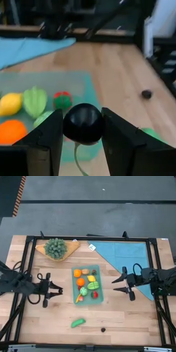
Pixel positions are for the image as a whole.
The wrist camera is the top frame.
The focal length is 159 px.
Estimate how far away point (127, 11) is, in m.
0.620
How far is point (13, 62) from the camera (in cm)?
50.8
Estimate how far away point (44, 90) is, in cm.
37.4
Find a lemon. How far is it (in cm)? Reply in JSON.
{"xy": [10, 103], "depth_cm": 31.7}
